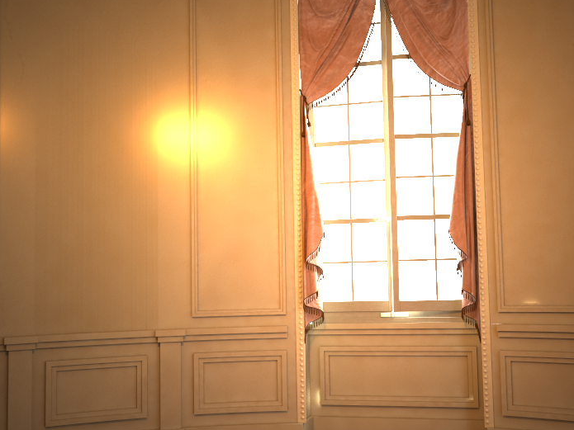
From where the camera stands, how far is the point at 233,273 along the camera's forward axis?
5.54 meters

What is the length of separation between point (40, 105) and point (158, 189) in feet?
3.31

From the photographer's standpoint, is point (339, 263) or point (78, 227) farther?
point (339, 263)

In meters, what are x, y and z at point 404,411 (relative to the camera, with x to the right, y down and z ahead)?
(0.88, 1.48, 5.46)

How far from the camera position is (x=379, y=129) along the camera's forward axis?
570 cm

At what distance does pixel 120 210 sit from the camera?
5453 mm

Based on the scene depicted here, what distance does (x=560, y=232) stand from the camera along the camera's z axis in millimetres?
4816

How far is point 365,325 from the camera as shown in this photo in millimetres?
5564

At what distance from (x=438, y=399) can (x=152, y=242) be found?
2421mm

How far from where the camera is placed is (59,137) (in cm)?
536

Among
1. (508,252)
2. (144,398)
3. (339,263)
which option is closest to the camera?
(508,252)

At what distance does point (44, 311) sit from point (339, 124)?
102 inches

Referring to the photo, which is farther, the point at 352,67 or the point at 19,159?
the point at 352,67

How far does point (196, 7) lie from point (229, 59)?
1.55 ft

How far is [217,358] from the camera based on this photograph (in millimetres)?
5464

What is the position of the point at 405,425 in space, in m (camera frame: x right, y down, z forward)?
(0.89, 1.58, 5.42)

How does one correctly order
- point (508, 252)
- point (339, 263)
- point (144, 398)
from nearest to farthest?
point (508, 252), point (144, 398), point (339, 263)

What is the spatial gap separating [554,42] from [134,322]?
11.7ft

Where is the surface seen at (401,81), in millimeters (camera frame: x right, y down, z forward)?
(881, -1026, 5580)

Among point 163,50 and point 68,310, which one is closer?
point 68,310

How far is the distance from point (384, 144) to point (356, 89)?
1.67 ft

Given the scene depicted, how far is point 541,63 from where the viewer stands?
196 inches

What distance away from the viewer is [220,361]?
5462 millimetres
